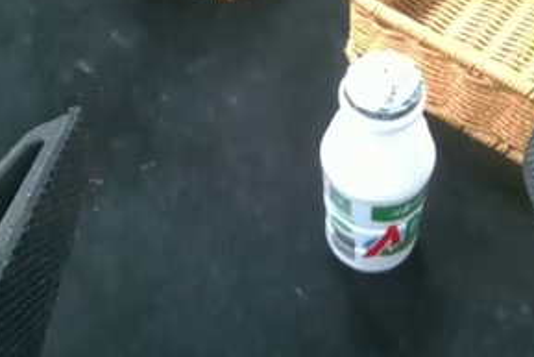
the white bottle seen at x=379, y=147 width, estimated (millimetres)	48
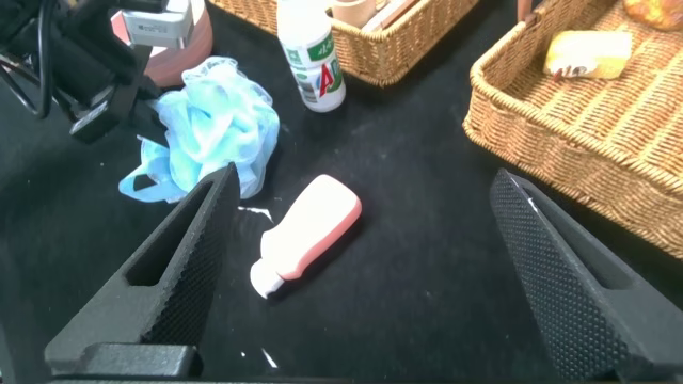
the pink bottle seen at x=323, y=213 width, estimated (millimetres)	45
